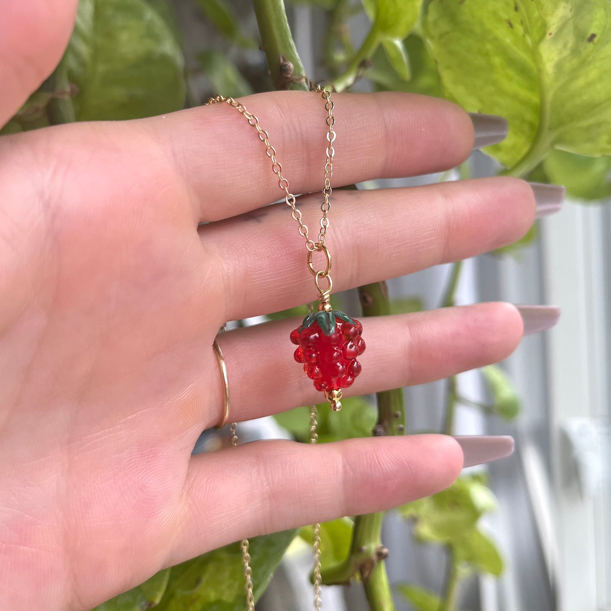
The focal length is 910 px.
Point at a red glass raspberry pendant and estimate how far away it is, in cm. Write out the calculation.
Position in the image: (330, 352)
Edges: (324, 311), (337, 410)
Size in the image = √((337 - 324)² + (410 - 311)²) = 100 px
Physical size ≈ 2.1 cm
Depth = focal length × physical size / size in the image = 910 × 2.1 / 100 = 19.1 cm
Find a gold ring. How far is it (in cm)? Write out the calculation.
Position in the image: (225, 384)
Edges: (215, 340), (226, 423)
Size in the image = √((226 - 215)² + (423 - 340)²) = 84 px
Physical size ≈ 1.8 cm
Depth = focal length × physical size / size in the image = 910 × 1.8 / 84 = 19.5 cm
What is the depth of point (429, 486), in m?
0.197
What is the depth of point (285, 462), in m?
0.196
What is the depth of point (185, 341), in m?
0.185
